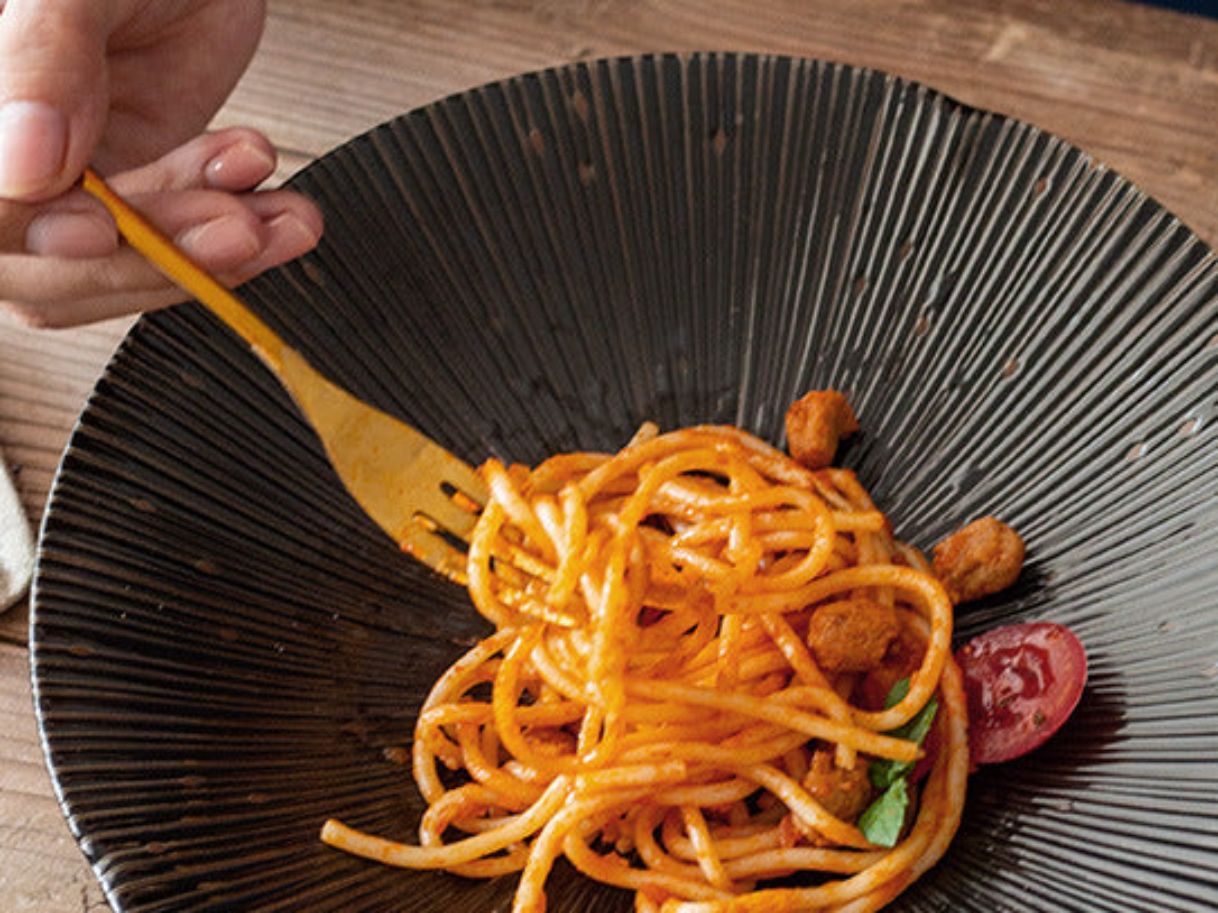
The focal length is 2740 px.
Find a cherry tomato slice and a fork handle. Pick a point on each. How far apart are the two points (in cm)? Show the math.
Cherry tomato slice: pixel (1019, 687), depth ~ 49.9 cm
Fork handle: pixel (137, 232), depth ~ 48.8 cm
Gap in the image plane ~ 17.9 cm
Depth gap = 49.9 - 48.8 = 1.1 cm
Total distance = sqrt(gap in the image plane**2 + depth gap**2) = sqrt(17.9**2 + 1.1**2) = 17.9 cm
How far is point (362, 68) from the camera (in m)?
0.613
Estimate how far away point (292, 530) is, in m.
0.528
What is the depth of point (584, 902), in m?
0.499
